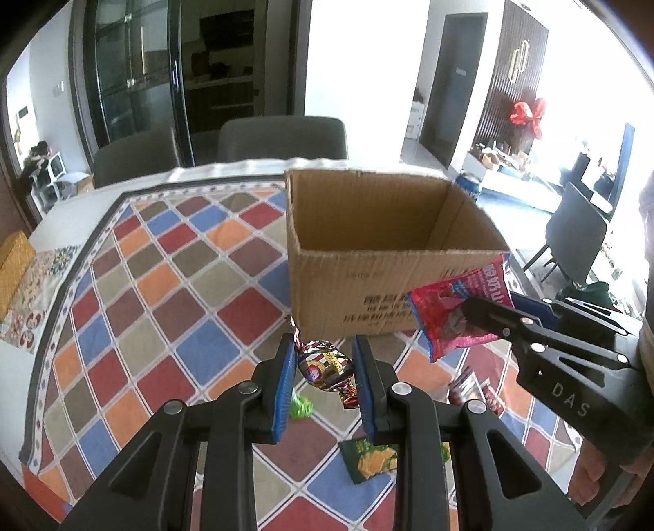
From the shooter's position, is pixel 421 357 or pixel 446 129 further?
pixel 446 129

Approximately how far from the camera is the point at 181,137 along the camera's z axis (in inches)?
47.09

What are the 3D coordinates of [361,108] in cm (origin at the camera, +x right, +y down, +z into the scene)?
(20.9, -92.9, 113.9)

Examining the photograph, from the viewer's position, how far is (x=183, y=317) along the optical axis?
0.303 meters

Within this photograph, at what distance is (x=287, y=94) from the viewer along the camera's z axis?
1118 mm

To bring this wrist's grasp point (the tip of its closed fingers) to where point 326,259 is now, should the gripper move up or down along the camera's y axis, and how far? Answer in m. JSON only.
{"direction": "up", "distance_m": 0.048}

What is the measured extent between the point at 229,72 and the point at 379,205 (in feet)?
10.878

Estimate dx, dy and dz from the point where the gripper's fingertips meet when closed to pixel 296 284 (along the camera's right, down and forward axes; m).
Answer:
(-0.023, -0.029, 0.075)

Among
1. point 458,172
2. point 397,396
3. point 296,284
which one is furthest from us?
point 458,172

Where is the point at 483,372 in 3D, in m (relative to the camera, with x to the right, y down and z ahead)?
(0.220, 0.131, 0.278)

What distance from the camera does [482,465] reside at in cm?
4.2

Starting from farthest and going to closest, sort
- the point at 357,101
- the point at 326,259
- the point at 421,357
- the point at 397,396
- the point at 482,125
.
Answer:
the point at 482,125, the point at 357,101, the point at 421,357, the point at 326,259, the point at 397,396

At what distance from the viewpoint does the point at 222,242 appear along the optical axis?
15.81 inches

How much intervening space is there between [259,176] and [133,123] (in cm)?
141.0

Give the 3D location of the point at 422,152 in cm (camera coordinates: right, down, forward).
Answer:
(127.2, -162.1, 279.1)

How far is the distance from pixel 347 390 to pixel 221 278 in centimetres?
29.3

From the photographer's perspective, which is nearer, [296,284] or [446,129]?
[296,284]

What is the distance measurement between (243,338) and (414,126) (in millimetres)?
3710

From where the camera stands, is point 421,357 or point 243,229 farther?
point 243,229

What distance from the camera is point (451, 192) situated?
1.011ft

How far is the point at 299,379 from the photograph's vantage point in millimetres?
268

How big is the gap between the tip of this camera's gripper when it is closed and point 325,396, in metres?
0.160

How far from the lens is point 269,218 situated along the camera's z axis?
1.470ft

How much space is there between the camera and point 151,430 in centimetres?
5.2

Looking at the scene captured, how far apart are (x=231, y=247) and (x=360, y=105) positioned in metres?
1.202

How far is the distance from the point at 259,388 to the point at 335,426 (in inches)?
7.90

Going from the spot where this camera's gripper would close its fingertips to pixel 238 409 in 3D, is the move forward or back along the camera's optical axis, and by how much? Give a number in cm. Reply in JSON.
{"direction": "back", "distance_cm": 6.3}
